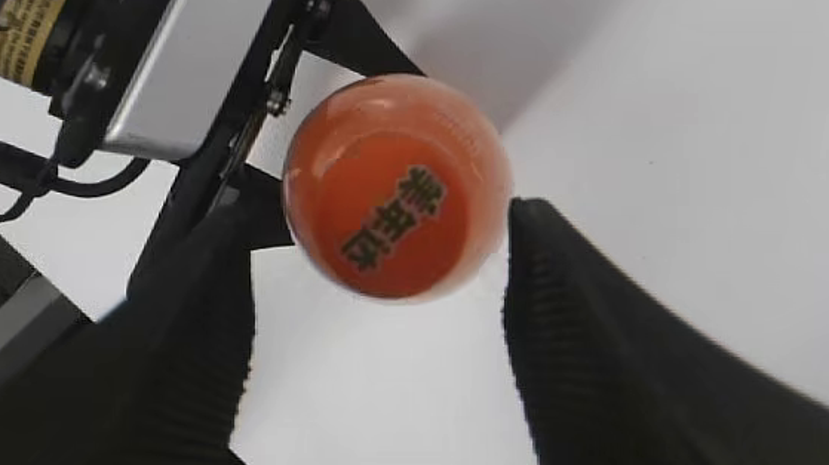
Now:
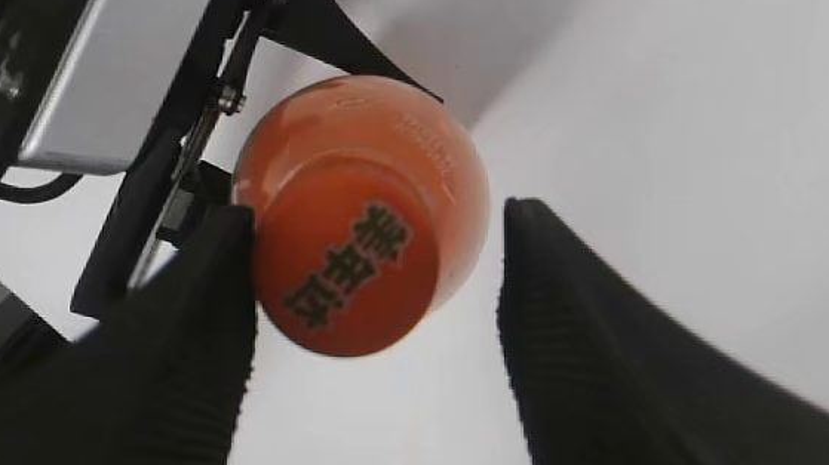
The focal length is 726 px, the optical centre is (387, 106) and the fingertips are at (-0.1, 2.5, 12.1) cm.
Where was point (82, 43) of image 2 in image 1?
[162, 41]
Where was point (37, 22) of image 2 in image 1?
[122, 25]
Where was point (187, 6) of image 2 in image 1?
[250, 12]
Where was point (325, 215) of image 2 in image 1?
[372, 179]
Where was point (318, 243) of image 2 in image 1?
[367, 201]
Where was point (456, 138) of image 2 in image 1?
[483, 129]
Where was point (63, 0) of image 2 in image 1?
[145, 5]
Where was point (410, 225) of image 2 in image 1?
[445, 184]
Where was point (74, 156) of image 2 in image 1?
[152, 139]
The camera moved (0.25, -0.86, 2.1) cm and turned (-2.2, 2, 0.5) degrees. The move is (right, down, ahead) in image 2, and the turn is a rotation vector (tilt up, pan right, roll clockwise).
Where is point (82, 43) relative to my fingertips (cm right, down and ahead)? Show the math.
In image 1: (162, 41)
Lens distortion: small
With the camera's turn undone = (162, 41) rotated by (2.2, -2, -0.5) degrees = (132, 14)
Disparity in x = 132 - 82 = 50 px
Pixels from centre = 132 - 387 = -255 px
Depth = (focal length · move right - pixels from centre · move ahead) / disparity = (726 · 0.25 - (-255) · 2.1) / 50 = (181.5 - (-535.5)) / 50 = 717 / 50 = 14.3 cm
Right of the camera = (x - centre x) · depth / focal length = (82 - 387) · 14.3 / 726 = -6.0 cm
Down from the camera = (y - centre y) · depth / focal length = (43 - 106) · 14.3 / 726 = -1.2 cm
Offset = (right, down, depth) - fingertips = (-6.0, -1.2, 14.3) - (-0.1, 2.5, 12.1) = (-5.9, -3.7, 2.2) cm
Between the fingers? no
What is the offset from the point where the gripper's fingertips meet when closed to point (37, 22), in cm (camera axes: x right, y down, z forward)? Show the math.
In image 1: (122, 25)
Lens distortion: small
With the camera's turn undone = (122, 25) rotated by (2.2, -2, -0.5) degrees = (91, -2)
Disparity in x = 91 - 37 = 54 px
Pixels from centre = 91 - 387 = -296 px
Depth = (focal length · move right - pixels from centre · move ahead) / disparity = (726 · 0.25 - (-296) · 2.1) / 54 = (181.5 - (-621.6)) / 54 = 803.1 / 54 = 14.9 cm
Right of the camera = (x - centre x) · depth / focal length = (37 - 387) · 14.9 / 726 = -7.2 cm
Down from the camera = (y - centre y) · depth / focal length = (22 - 106) · 14.9 / 726 = -1.7 cm
Offset = (right, down, depth) - fingertips = (-7.2, -1.7, 14.9) - (-0.1, 2.5, 12.1) = (-7.1, -4.2, 2.8) cm
Between the fingers? no
